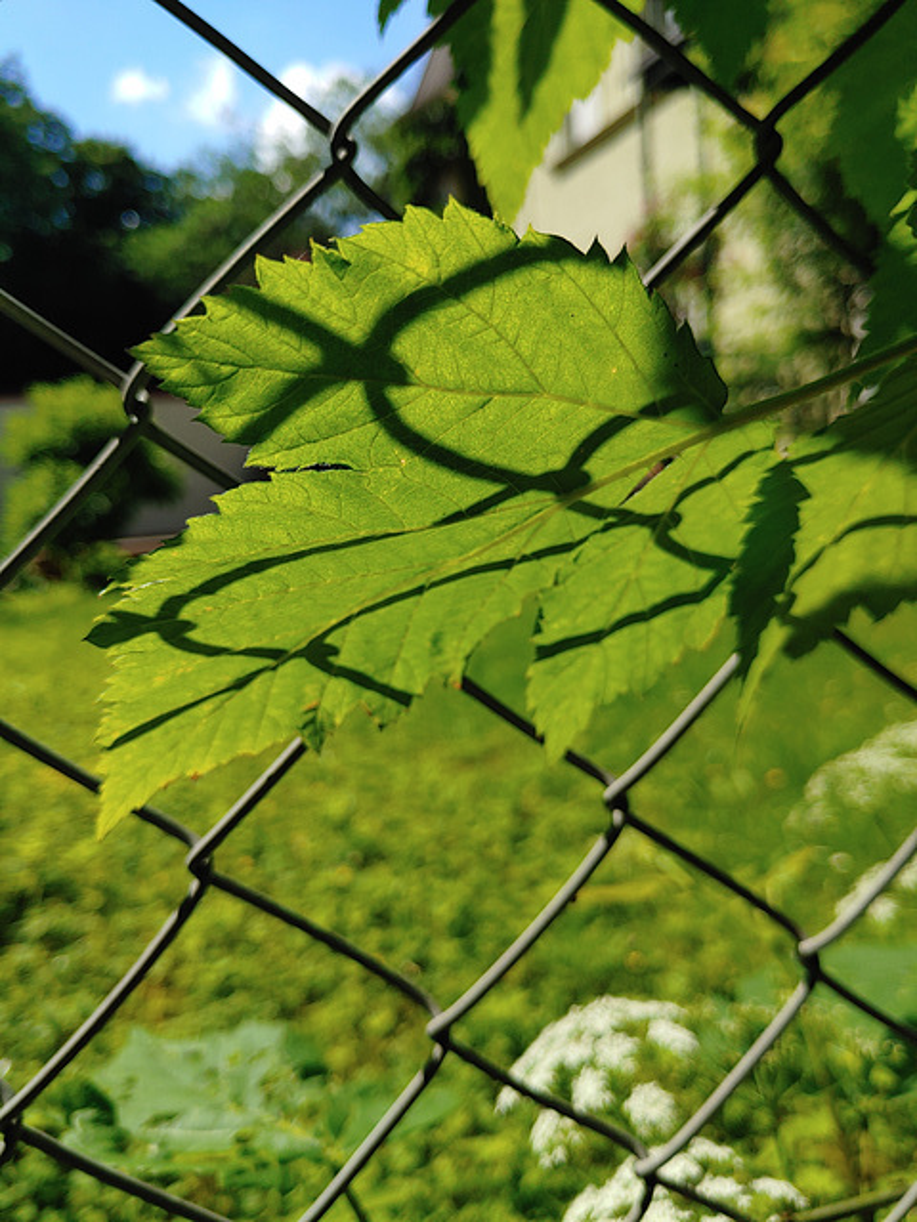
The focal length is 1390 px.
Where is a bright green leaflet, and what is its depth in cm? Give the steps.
Pixel: (409, 493)
Endpoints: (106, 785), (627, 264)
Size in pixels = sqrt((627 - 106)^2 + (785 - 264)^2) = 737 px
True size: about 12.9 cm
Depth = focal length * true size / size in pixels = 1390 * 12.9 / 737 = 24.3 cm
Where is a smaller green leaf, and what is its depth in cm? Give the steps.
Pixel: (644, 583)
Endpoints: (541, 728), (763, 426)
Size in pixels = sqrt((763 - 541)^2 + (728 - 426)^2) = 375 px
True size: about 7.1 cm
Depth = focal length * true size / size in pixels = 1390 * 7.1 / 375 = 26.3 cm
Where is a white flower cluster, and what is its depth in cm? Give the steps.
Pixel: (602, 1070)
Endpoints: (497, 1110), (682, 1016)
Size in pixels = sqrt((682 - 497)^2 + (1110 - 1016)^2) = 208 px
True size: about 6.5 cm
Depth = focal length * true size / size in pixels = 1390 * 6.5 / 208 = 43.4 cm
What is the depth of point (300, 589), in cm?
24.5
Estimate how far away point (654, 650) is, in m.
0.27
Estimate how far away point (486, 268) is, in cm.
23.3
